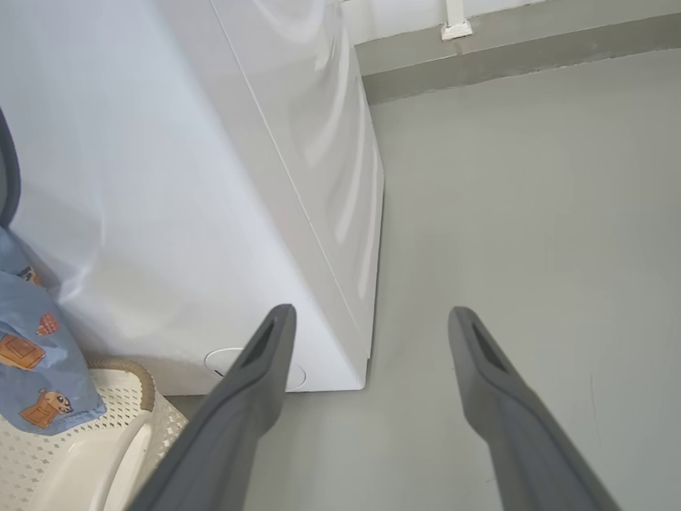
Input: Depth estimate for pixel (416, 483), please. In centimetres, please.
Output: 35 cm
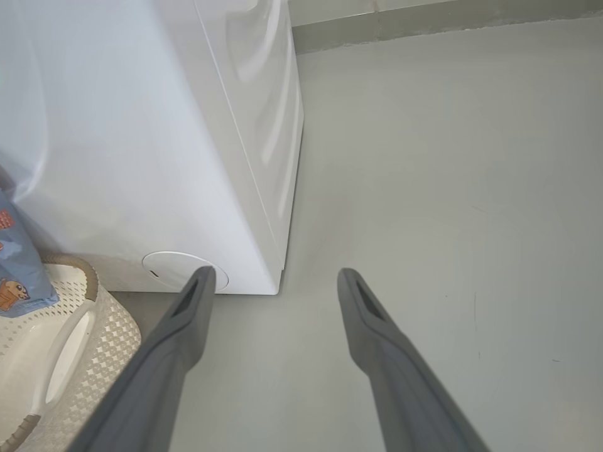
Input: Depth estimate for pixel (553, 123), please. In centimetres, please.
Output: 51 cm
